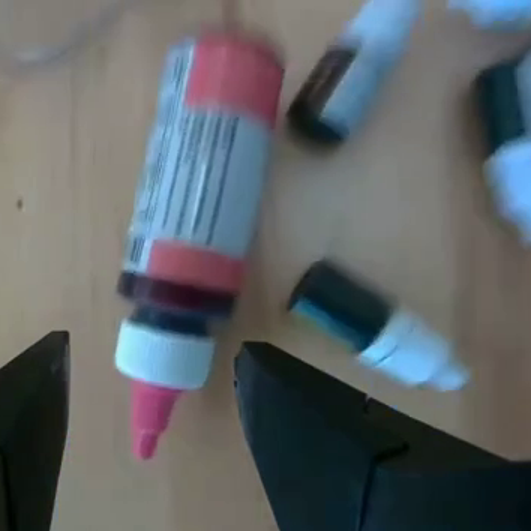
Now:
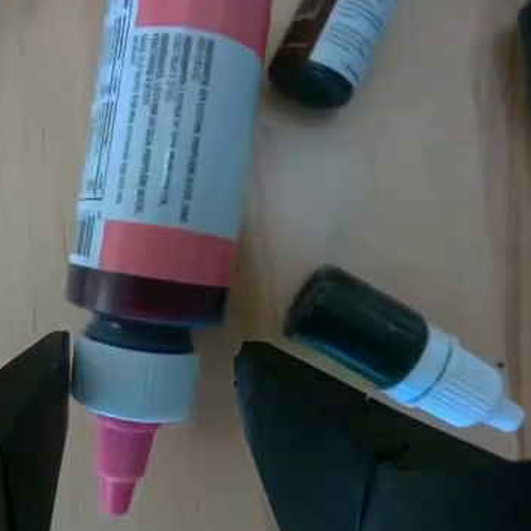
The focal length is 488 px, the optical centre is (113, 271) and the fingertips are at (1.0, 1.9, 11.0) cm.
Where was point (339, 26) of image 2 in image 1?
[340, 89]
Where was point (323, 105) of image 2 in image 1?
[326, 145]
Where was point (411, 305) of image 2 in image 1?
[386, 290]
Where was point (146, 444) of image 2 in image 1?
[169, 405]
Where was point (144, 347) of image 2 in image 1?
[173, 330]
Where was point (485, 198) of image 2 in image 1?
[445, 217]
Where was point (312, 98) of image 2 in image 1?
[318, 140]
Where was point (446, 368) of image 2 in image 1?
[405, 338]
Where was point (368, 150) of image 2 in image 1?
[362, 177]
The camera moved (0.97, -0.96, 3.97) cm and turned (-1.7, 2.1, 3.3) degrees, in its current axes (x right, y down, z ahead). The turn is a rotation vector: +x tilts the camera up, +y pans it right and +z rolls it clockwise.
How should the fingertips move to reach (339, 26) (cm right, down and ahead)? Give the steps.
Match in image 1: (340, 89)
Lens distortion: small
Without the rotation = (340, 89) rotated by (1.7, -2.1, -3.3) degrees = (310, 63)
Parallax in y = 63 - 26 = 37 px
Pixels from centre = 63 - 271 = -208 px
Depth = (focal length × move down - pixels from centre × move ahead) / parallax = (488 × (-0.96) - (-208) × 3.97) / 37 = (-468.48 - (-825.76)) / 37 = 357.28 / 37 = 9.7 cm
Right of the camera = (x - centre x) × depth / focal length = (339 - 113) × 9.7 / 488 = 4.5 cm
Down from the camera = (y - centre y) × depth / focal length = (26 - 271) × 9.7 / 488 = -4.9 cm
From the fingertips = (right, down, depth) - fingertips = (4.5, -4.9, 9.7) - (1.0, 1.9, 11.0) = (3.5, -6.8, -1.3) cm
Between the fingers? no
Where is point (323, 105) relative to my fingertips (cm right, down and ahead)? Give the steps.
Match in image 1: (326, 145)
Lens distortion: small
Without the rotation = (326, 145) rotated by (1.7, -2.1, -3.3) degrees = (299, 120)
Parallax in x = 299 - 323 = -24 px
Pixels from centre = 299 - 113 = 186 px
Depth = (focal length × move right - pixels from centre × move ahead) / parallax = (488 × 0.97 - 186 × 3.97) / (-24) = (473.36 - 738.42) / (-24) = -265.06 / (-24) = 11.0 cm
Right of the camera = (x - centre x) × depth / focal length = (323 - 113) × 11.0 / 488 = 4.7 cm
Down from the camera = (y - centre y) × depth / focal length = (105 - 271) × 11.0 / 488 = -3.7 cm
From the fingertips = (right, down, depth) - fingertips = (4.7, -3.7, 11.0) - (1.0, 1.9, 11.0) = (3.7, -5.6, 0.0) cm
Between the fingers? no
